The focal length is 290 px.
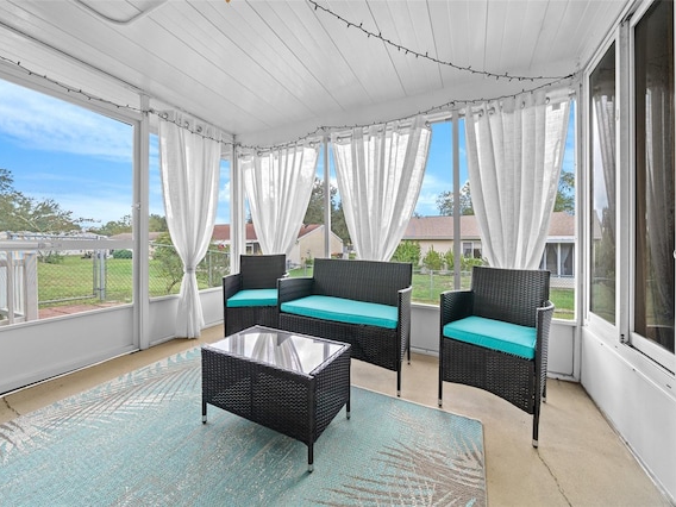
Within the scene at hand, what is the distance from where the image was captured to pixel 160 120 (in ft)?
10.2

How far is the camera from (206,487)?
1.29m

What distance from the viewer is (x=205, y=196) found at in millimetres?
3454

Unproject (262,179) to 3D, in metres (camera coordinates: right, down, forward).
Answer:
(-0.98, -0.97, 3.81)

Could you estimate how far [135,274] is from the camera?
298cm

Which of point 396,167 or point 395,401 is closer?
point 395,401

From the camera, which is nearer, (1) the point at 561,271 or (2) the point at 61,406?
(2) the point at 61,406

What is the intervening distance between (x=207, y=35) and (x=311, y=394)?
251 cm

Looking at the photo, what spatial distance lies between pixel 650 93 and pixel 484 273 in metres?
1.33

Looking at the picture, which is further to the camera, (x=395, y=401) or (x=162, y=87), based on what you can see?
(x=162, y=87)

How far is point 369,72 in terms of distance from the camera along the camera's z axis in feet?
8.44

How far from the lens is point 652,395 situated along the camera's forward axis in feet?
4.42

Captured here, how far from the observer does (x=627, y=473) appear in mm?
1387

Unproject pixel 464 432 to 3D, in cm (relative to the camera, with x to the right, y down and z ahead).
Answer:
(73, 103, 167)

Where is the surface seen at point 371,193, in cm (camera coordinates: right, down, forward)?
(36, -63, 308)

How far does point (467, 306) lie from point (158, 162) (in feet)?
11.0

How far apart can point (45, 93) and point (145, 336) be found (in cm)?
224

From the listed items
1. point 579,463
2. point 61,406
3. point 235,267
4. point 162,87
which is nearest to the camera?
point 579,463

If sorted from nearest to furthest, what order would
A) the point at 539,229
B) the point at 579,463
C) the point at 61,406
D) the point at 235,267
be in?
the point at 579,463
the point at 61,406
the point at 539,229
the point at 235,267

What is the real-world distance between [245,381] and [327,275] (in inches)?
62.7

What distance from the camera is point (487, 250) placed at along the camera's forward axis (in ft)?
8.48

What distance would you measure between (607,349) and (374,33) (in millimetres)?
2605

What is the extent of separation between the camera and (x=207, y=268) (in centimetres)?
378
